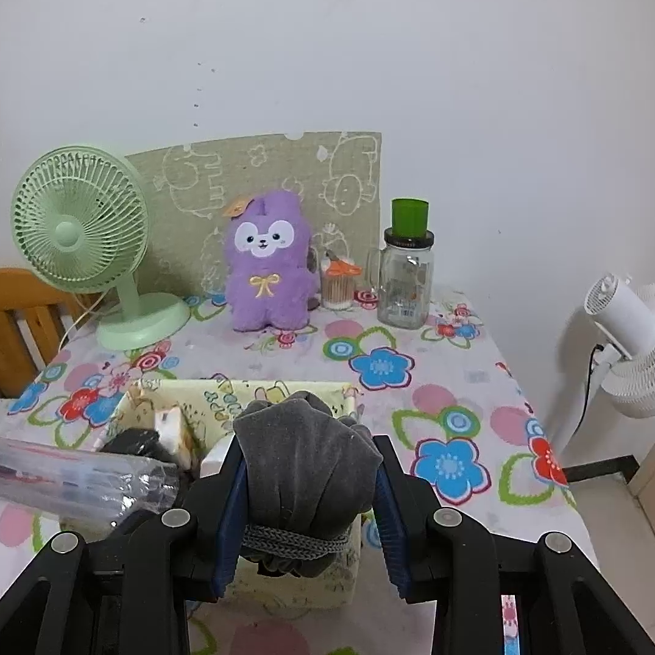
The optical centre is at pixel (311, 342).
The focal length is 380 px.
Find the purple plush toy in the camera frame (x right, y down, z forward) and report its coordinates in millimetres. [-57, -97, 536]
